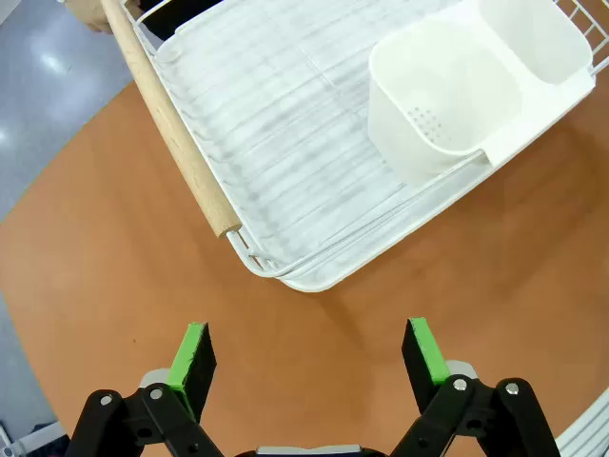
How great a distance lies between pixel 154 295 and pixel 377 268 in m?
0.208

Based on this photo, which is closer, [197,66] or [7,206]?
[197,66]

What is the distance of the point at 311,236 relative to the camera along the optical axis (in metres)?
0.293

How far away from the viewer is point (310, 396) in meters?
0.278

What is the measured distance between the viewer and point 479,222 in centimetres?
27.7

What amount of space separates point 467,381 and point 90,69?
5.266 feet

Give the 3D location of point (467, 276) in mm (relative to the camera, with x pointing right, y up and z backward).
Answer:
(141, -37, -273)

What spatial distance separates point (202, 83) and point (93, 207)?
0.176 metres

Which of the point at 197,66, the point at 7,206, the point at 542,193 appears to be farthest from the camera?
the point at 7,206

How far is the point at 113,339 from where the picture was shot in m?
0.308

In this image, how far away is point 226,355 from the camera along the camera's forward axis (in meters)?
0.291

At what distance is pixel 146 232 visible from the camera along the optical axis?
315 mm

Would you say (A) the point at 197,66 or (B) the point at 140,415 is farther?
(A) the point at 197,66

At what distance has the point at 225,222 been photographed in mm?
162

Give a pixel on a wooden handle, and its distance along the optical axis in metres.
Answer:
(172, 125), 0.170 metres

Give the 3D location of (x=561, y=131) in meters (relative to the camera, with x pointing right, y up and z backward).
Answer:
(0.266, 0.105, -0.275)

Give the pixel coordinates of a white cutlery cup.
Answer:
(442, 106)

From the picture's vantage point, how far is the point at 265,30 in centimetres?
32.3

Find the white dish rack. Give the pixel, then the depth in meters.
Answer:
[286,125], 0.308 meters

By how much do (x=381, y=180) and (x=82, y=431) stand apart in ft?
0.904
